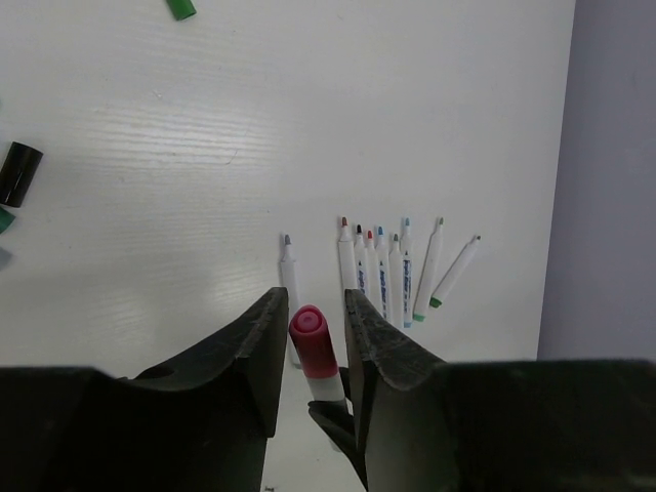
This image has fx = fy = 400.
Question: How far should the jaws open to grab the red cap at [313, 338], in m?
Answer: 0.011

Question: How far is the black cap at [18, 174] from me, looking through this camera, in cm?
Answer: 19.0

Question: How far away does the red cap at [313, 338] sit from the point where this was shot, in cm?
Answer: 12.8

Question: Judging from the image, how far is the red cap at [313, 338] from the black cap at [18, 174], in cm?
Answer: 17.0

